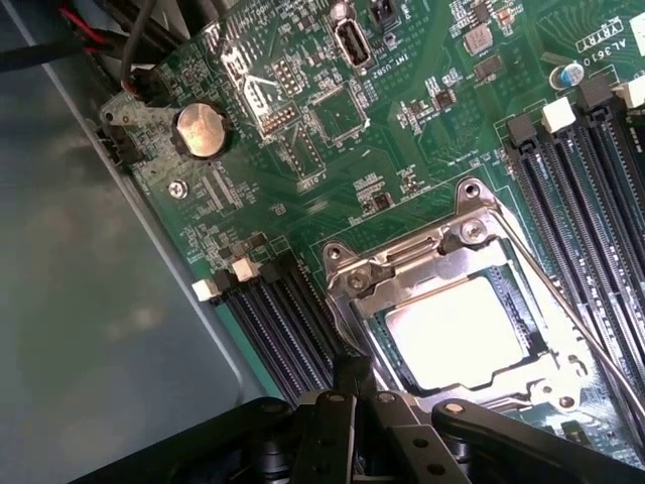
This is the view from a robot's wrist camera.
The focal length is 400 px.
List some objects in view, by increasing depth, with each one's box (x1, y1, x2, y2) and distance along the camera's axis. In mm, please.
- black cable: [0, 39, 85, 73], 119 mm
- black USB port: [335, 19, 371, 69], 124 mm
- black cable: [120, 0, 157, 93], 128 mm
- red wire: [58, 7, 108, 44], 130 mm
- black RAM slot: [544, 132, 645, 394], 137 mm
- silver screw: [461, 219, 488, 244], 140 mm
- green motherboard: [102, 0, 645, 466], 143 mm
- silver screw: [348, 271, 369, 290], 156 mm
- silver screw: [168, 179, 188, 200], 165 mm
- black RAM slot: [226, 295, 304, 404], 177 mm

